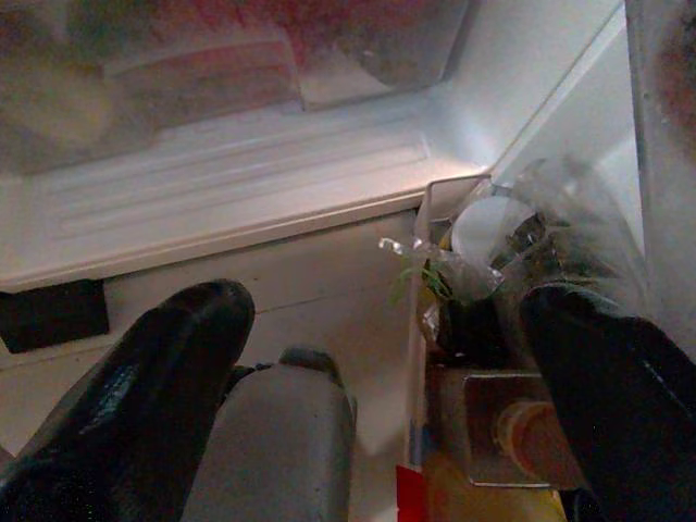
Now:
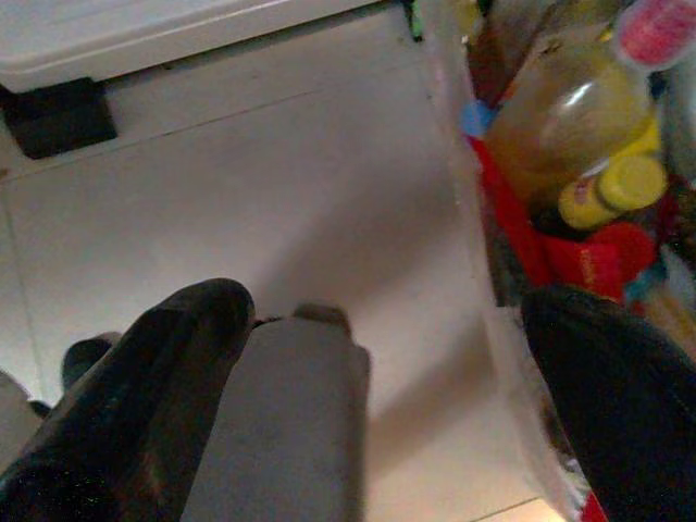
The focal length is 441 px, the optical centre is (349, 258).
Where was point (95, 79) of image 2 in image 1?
[95, 279]
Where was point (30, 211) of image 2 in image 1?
[14, 404]
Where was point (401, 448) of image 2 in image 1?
out of view
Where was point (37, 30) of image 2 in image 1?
[41, 248]
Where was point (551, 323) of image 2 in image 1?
on the gripper
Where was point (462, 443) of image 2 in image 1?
out of view
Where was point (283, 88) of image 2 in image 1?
[281, 298]
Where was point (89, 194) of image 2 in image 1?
hidden
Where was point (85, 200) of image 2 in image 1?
hidden
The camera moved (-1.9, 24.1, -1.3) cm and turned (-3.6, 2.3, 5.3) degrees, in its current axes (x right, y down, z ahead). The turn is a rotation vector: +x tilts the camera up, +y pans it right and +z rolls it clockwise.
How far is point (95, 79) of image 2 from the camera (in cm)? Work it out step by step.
In image 1: (95, 279)
Lens distortion: small
Corrected for the turn = (95, 279) rotated by (3.6, -2.3, -5.3) degrees = (73, 276)
Parallax in y = 276 - 79 = 197 px
Pixels from centre = 276 - 258 = 18 px
Depth = (focal length × move down - pixels from centre × move ahead) / parallax = (441 × 24.1 - 18 × (-1.3)) / 197 = (10628.1 - (-23.4)) / 197 = 10651.5 / 197 = 54.1 cm
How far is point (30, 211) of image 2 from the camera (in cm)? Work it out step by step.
In image 1: (14, 404)
Lens distortion: small
Corrected for the turn = (14, 404) rotated by (3.6, -2.3, -5.3) degrees = (7, 409)
Parallax in y = 409 - 211 = 198 px
Pixels from centre = 409 - 258 = 151 px
Depth = (focal length × move down - pixels from centre × move ahead) / parallax = (441 × 24.1 - 151 × (-1.3)) / 198 = (10628.1 - (-196.3)) / 198 = 10824.4 / 198 = 54.7 cm
